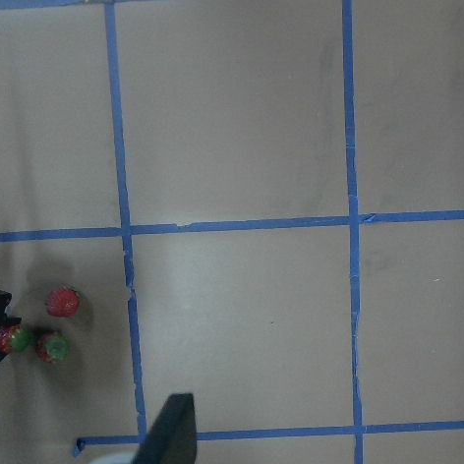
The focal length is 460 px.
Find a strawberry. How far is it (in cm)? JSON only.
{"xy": [62, 302], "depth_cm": 46.4}
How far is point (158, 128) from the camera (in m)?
0.477
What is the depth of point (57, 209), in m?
0.485
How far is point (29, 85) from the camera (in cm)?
47.2
